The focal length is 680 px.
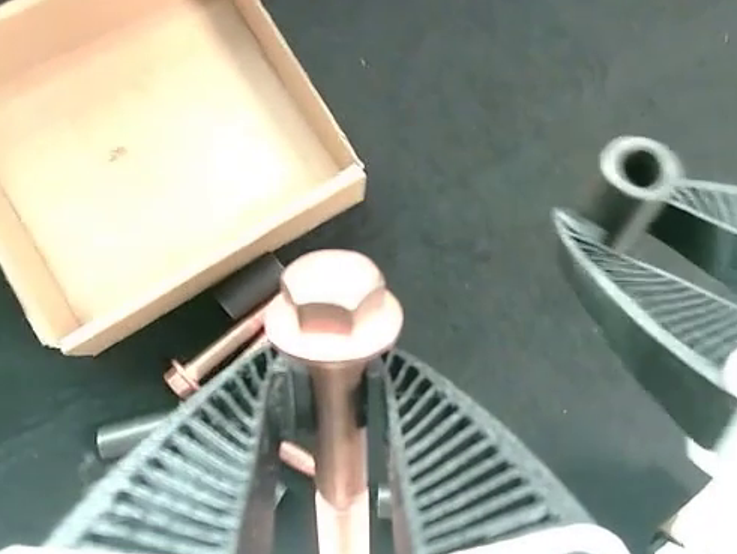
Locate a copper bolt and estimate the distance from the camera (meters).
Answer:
(333, 313), 0.115 meters

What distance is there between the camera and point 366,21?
38.5 centimetres

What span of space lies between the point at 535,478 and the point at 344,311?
0.041 m

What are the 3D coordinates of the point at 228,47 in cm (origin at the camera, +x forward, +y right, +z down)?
(37.8, -7.7, -12.7)

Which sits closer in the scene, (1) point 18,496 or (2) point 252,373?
(2) point 252,373

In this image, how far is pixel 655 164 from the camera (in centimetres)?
15.5

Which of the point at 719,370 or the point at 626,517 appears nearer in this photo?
the point at 719,370

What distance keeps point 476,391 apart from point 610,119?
0.169 metres

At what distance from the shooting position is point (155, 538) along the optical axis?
85 millimetres

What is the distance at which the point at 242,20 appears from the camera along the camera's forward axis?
1.251ft

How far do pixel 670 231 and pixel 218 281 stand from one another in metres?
0.225

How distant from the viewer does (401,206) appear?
358 mm

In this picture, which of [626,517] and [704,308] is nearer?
[704,308]

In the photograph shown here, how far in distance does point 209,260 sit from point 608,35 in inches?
10.14

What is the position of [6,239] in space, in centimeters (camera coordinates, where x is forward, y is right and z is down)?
(32.1, -16.5, -1.7)

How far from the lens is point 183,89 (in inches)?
14.67

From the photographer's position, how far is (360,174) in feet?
1.077

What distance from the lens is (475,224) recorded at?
1.164ft
